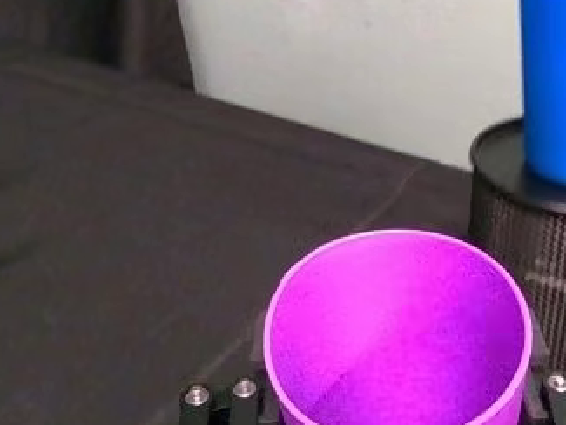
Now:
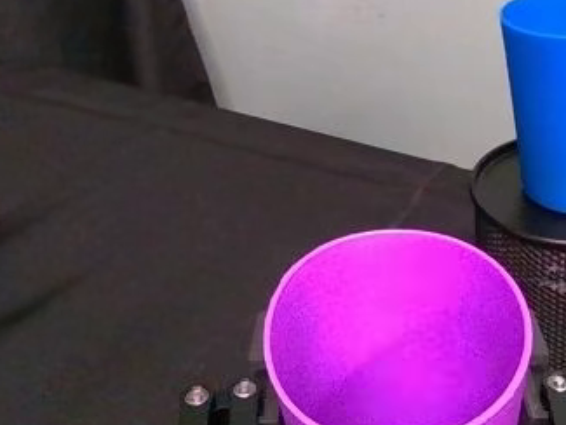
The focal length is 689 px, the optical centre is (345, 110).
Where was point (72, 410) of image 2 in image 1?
[25, 371]
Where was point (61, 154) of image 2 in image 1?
[31, 125]
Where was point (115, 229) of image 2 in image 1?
[84, 198]
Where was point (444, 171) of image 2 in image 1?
[427, 166]
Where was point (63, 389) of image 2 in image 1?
[17, 350]
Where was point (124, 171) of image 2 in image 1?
[96, 145]
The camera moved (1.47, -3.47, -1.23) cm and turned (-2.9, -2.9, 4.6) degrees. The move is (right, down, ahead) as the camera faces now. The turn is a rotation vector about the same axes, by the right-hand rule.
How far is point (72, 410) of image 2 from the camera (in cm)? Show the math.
In image 1: (25, 371)
Lens distortion: small
Corrected for the turn = (25, 371) rotated by (2.9, 2.9, -4.6) degrees = (91, 349)
Disparity in y = 349 - 410 = -61 px
Pixels from centre = 349 - 110 = 239 px
Depth = (focal length × move down - pixels from centre × move ahead) / disparity = (689 × (-3.47) - 239 × (-1.23)) / (-61) = (-2390.83 - (-293.97)) / (-61) = -2096.86 / (-61) = 34.4 cm
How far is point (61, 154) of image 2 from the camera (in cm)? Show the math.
In image 1: (31, 125)
Lens distortion: small
Corrected for the turn = (31, 125) rotated by (2.9, 2.9, -4.6) degrees = (73, 113)
Disparity in y = 113 - 154 = -41 px
Pixels from centre = 113 - 110 = 3 px
Depth = (focal length × move down - pixels from centre × move ahead) / disparity = (689 × (-3.47) - 3 × (-1.23)) / (-41) = (-2390.83 - (-3.69)) / (-41) = -2387.14 / (-41) = 58.2 cm
